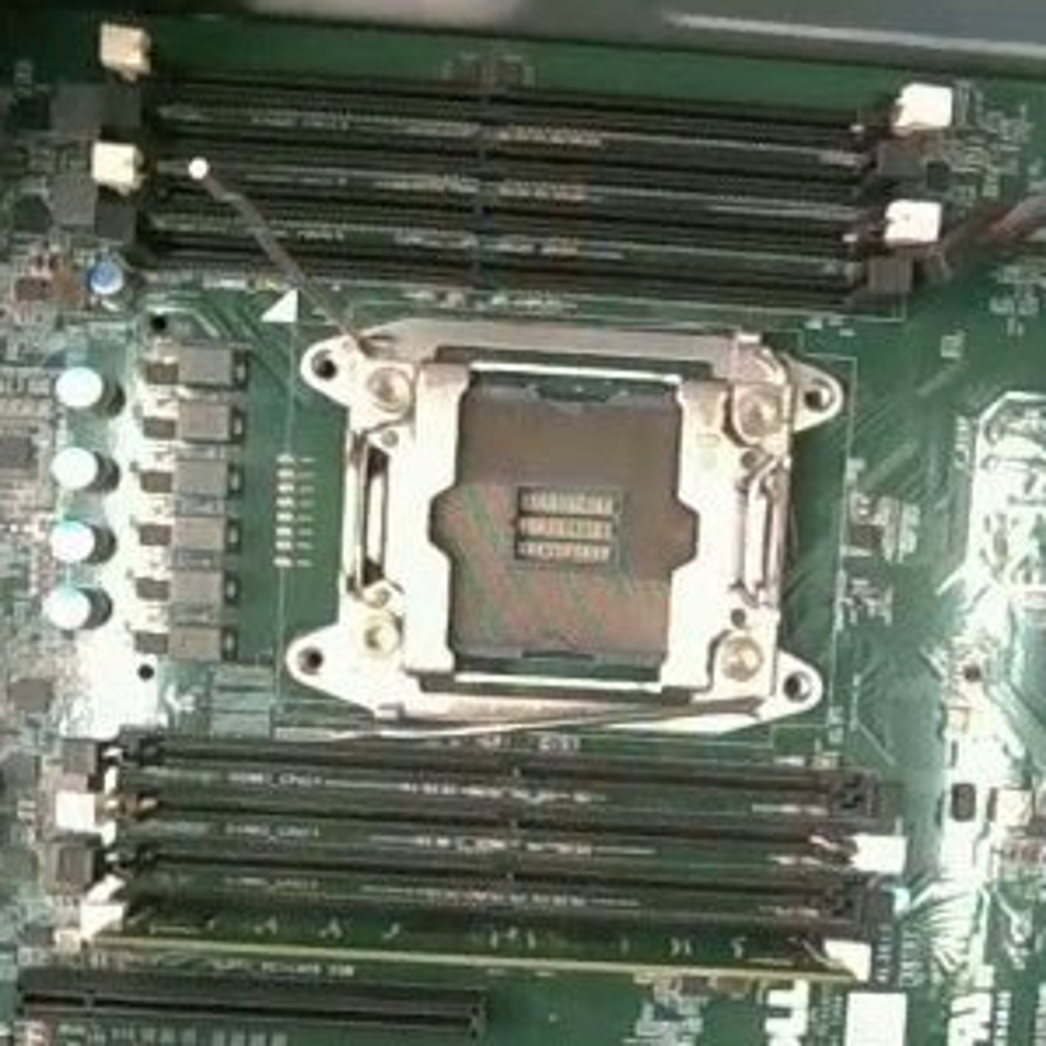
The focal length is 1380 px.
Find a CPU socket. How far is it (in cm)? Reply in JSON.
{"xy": [568, 491], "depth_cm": 26.4}
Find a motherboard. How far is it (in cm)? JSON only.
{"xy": [491, 638], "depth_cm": 26.5}
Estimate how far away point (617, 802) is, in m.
0.27
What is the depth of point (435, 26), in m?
0.26
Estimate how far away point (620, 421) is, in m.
0.26
